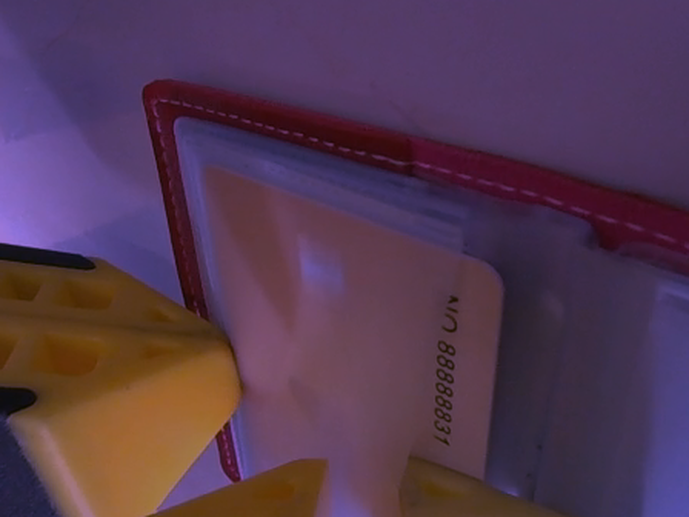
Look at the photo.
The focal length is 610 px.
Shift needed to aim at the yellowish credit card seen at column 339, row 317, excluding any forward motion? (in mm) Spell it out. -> Left by three millimetres, then up by twenty-seven millimetres
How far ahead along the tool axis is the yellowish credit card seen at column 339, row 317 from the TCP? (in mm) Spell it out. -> Seven millimetres
